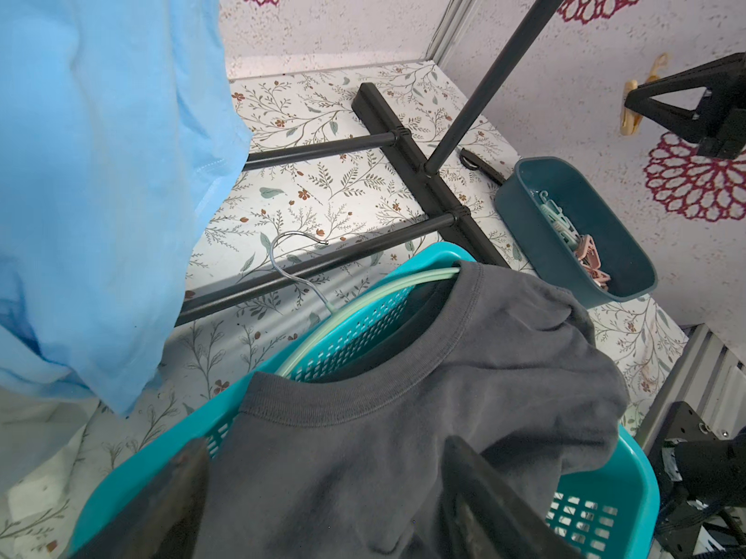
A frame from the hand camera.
How far laterally do the gripper fingers have to travel to be aligned with the teal basket at (604, 503)? [m] Roughly is fine.
right by 0.23 meters
Tell me whether the jaws would still fall short of the teal basket at (604, 503) once pushed 0.2 meters along their axis.
no
Estimate the vertical offset, in the tool frame, from the end-effector axis to the teal basket at (604, 503). [m] Roughly is fine.
down by 0.19 meters
